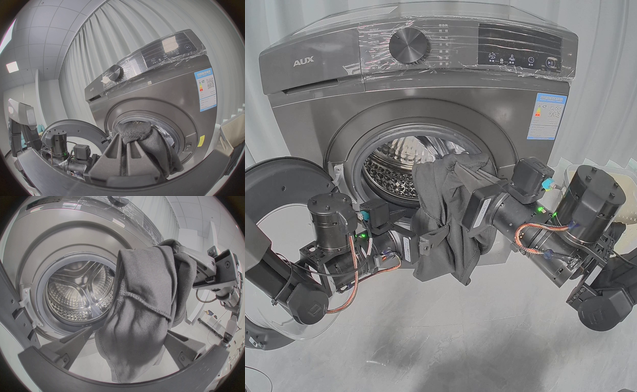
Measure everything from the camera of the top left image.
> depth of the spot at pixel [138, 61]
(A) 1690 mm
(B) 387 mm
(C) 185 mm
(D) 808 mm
(C)
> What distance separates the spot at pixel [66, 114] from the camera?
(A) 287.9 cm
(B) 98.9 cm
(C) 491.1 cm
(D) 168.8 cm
(A)
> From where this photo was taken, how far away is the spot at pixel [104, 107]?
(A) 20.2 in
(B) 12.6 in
(B)
